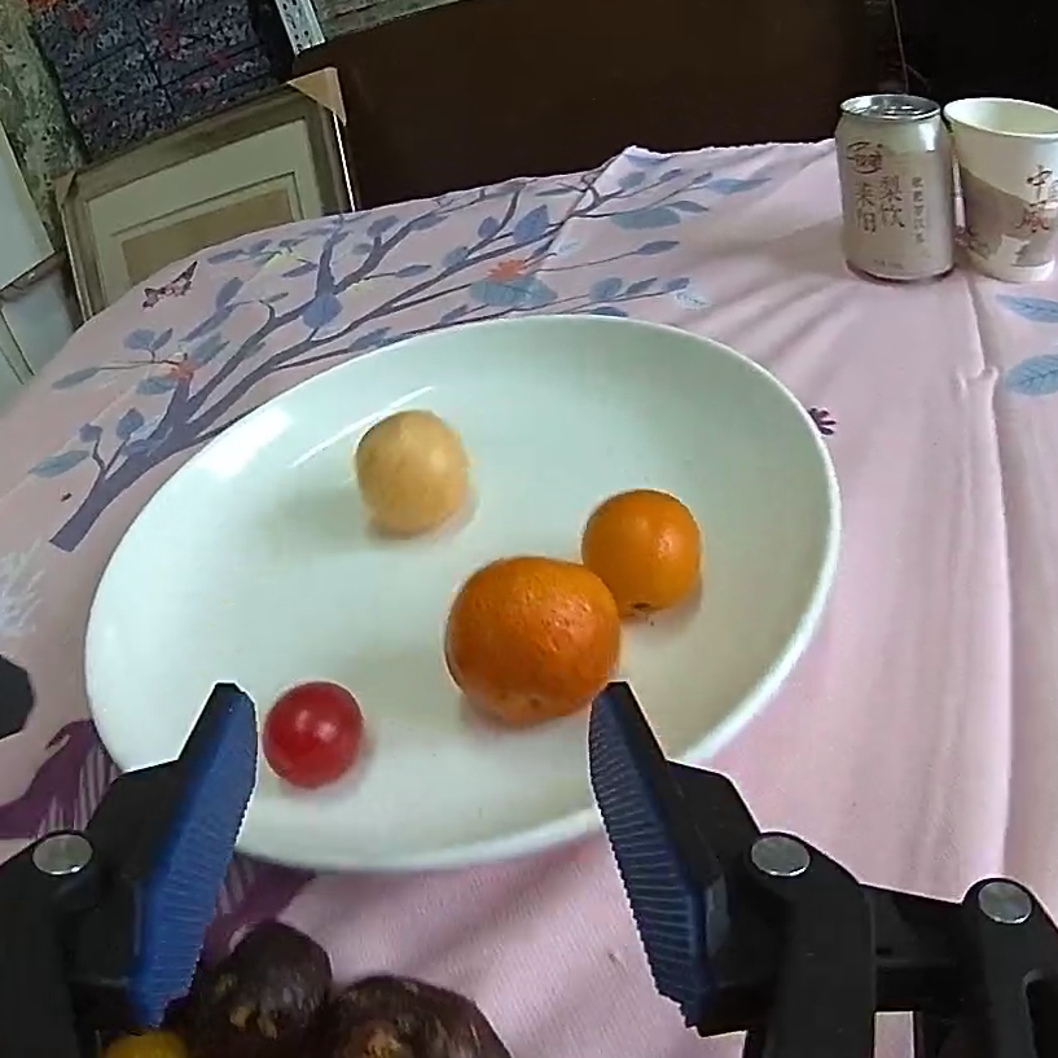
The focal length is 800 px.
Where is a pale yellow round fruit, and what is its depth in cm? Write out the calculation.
Position in the image: (412, 474)
Opposite edges: (393, 413), (434, 534)
Span in the image = sqrt((434 - 393)^2 + (534 - 413)^2) = 128 px
Actual span ≈ 4.7 cm
Depth = focal length * actual span / span in the image = 800 * 4.7 / 128 = 29.4 cm
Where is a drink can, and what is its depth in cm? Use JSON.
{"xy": [891, 189], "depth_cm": 32.2}
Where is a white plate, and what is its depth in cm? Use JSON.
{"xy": [728, 650], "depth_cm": 20.7}
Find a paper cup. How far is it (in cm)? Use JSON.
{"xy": [1008, 189], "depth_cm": 28.8}
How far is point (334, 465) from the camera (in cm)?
34.5
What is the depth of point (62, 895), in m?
0.068
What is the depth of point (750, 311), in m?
0.368
